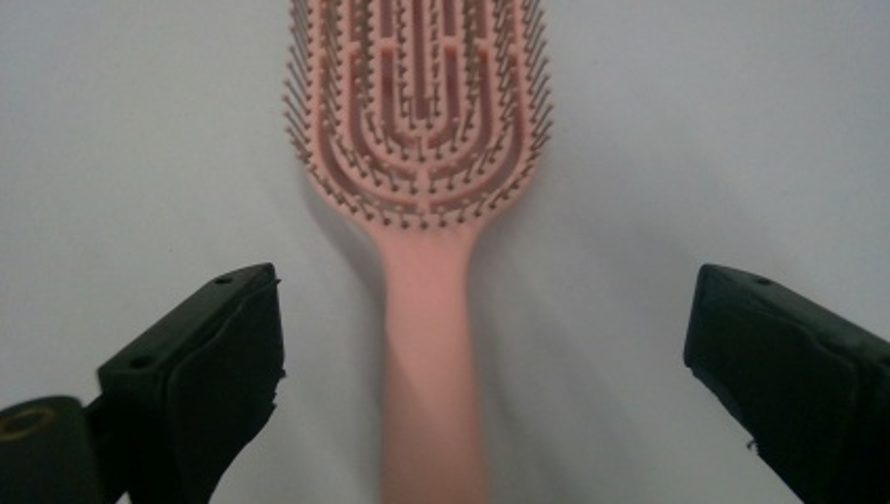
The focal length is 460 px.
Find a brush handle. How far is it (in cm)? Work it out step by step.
Pixel: (433, 452)
Opposite edges: (387, 371), (473, 371)
Apparent size = 473 − 387 = 86 px
Physical size ≈ 2.1 cm
Depth = focal length × physical size / apparent size = 460 × 2.1 / 86 = 11.2 cm
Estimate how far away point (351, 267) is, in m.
0.136
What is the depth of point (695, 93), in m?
0.145
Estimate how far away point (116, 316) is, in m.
0.133
